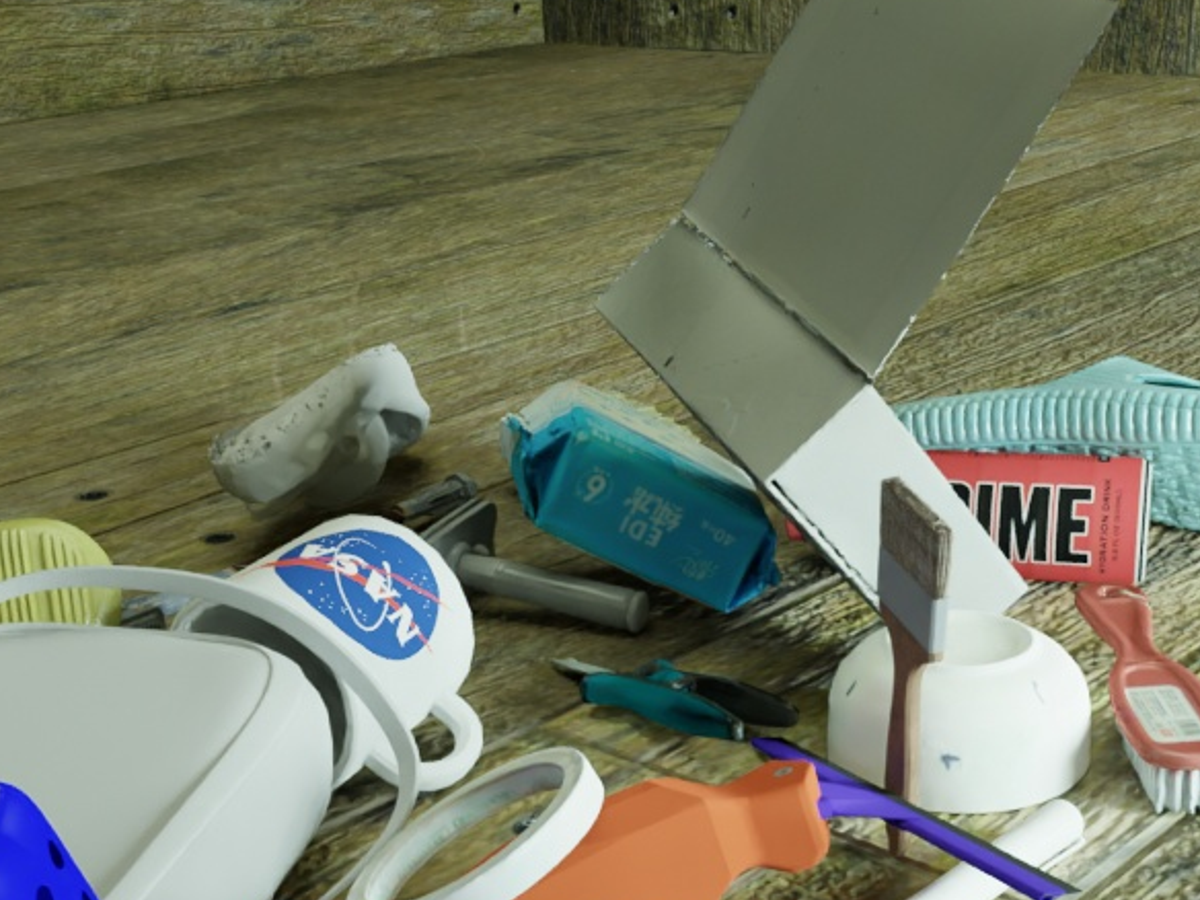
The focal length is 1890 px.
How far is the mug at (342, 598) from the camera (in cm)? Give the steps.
Opposite edges: (250, 564), (468, 774)
Real span across the line of sight ≈ 12.3 cm
Apparent span = √((468 − 250)² + (774 − 564)²) = 303 px
Depth = focal length × real span ÷ apparent span = 1890 × 12.3 ÷ 303 = 76.7 cm
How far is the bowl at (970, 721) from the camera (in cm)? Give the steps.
Opposite edges: (827, 713), (1090, 713)
Real span across the line of sight ≈ 10.5 cm
Apparent span = 1090 − 827 = 263 px
Depth = focal length × real span ÷ apparent span = 1890 × 10.5 ÷ 263 = 75.5 cm
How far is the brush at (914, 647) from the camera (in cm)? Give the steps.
Opposite edges: (916, 493), (906, 801)
Real span across the line of sight ≈ 10.7 cm
Apparent span = √((916 − 906)² + (801 − 493)²) = 308 px
Depth = focal length × real span ÷ apparent span = 1890 × 10.7 ÷ 308 = 65.7 cm
